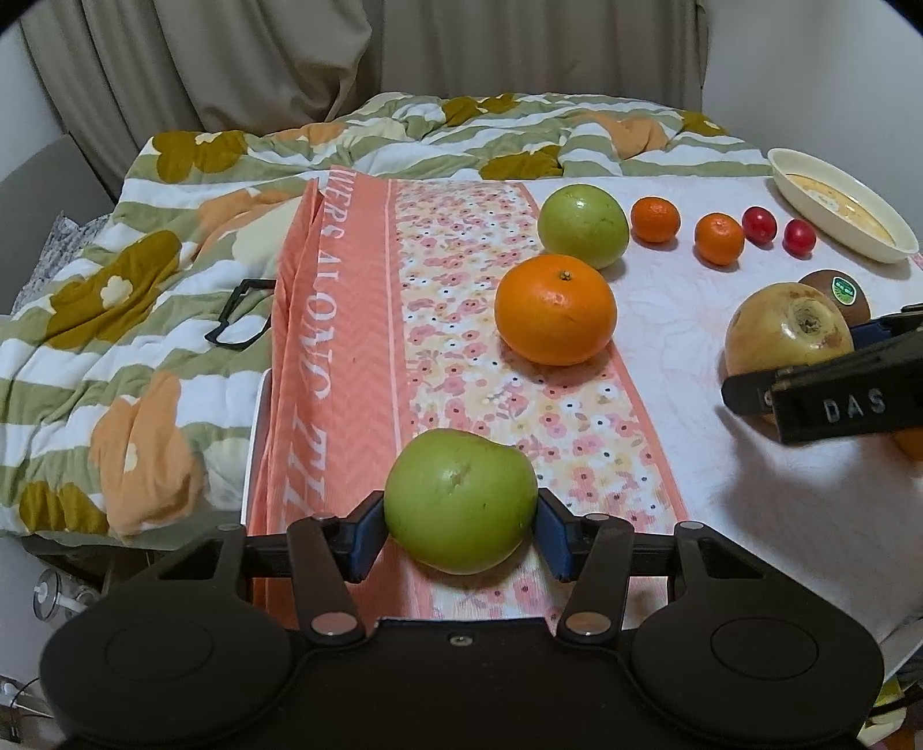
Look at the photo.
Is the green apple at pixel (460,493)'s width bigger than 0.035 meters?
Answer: yes
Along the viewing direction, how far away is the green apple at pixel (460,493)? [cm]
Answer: roughly 12.1 centimeters
